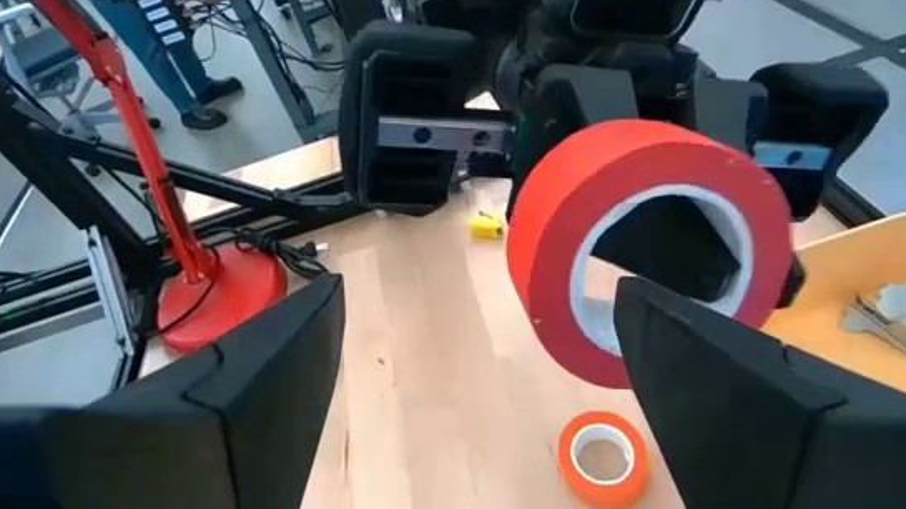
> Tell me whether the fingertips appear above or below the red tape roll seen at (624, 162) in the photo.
Below.
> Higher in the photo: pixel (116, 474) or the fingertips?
The fingertips.
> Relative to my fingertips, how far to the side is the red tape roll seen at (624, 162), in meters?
Right by 0.029m.
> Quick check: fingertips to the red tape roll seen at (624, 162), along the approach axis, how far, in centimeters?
About 1.4cm.
